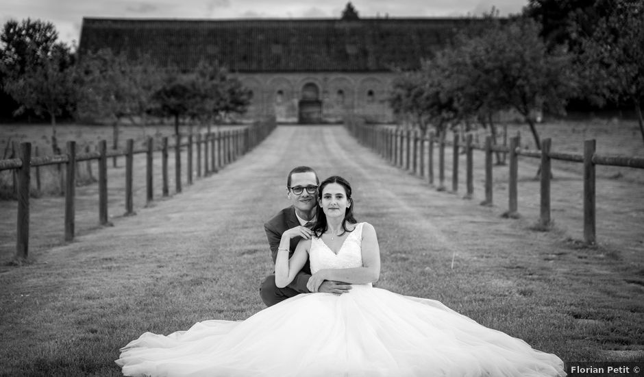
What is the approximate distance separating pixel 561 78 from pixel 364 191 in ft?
27.0

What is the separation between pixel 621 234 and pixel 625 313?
18.3 feet

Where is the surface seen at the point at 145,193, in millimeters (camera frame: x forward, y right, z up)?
(18391, -4438, -129)

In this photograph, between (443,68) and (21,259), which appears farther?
(443,68)

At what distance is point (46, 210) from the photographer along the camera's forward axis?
14.8 meters

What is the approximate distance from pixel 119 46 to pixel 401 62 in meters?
25.6

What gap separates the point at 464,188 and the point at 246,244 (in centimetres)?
1069

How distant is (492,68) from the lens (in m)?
21.1

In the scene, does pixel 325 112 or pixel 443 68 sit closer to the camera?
pixel 443 68

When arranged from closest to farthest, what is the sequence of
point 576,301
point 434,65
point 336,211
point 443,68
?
point 336,211 → point 576,301 → point 443,68 → point 434,65

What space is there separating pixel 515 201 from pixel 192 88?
1110 inches

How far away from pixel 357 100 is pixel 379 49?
5.31m

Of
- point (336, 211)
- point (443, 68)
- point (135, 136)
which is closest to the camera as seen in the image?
point (336, 211)

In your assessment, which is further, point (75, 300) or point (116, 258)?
point (116, 258)

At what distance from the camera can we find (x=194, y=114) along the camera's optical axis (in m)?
38.9

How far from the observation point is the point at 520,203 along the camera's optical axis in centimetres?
1557

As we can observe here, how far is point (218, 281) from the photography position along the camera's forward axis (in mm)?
7184

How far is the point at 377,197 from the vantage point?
1560 centimetres

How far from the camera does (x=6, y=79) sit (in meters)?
29.7

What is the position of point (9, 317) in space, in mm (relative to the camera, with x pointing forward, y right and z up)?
(5938, -2540, -1043)

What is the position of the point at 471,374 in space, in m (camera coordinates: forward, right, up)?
(4.17, 0.85, -1.06)

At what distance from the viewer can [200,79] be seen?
39.1m

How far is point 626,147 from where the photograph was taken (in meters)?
27.9
